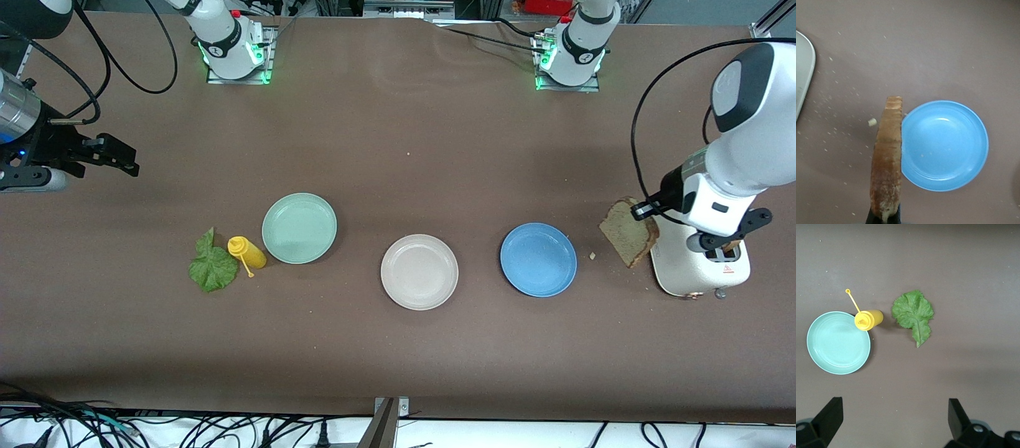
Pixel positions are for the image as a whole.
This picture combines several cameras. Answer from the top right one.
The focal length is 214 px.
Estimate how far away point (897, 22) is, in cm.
43.2
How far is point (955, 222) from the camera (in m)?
0.512
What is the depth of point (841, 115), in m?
0.467
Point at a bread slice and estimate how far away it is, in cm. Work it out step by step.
Position in the image: (887, 159)
Edges: (872, 157), (900, 159)
Apparent size = √((900 − 872)² + (159 − 157)²) = 28 px
Real size ≈ 1.9 cm
Distance = focal length × real size ÷ apparent size = 214 × 1.9 ÷ 28 = 14.5 cm
